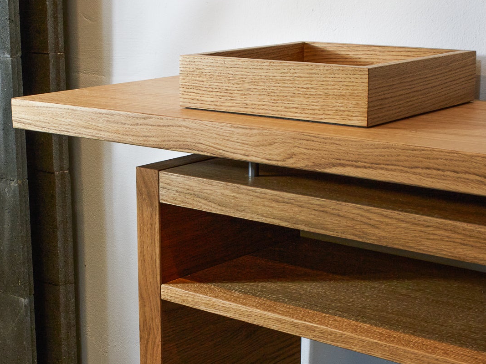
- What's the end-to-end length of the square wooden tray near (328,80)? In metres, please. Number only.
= 0.361
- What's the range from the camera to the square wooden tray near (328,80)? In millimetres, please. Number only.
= 1520
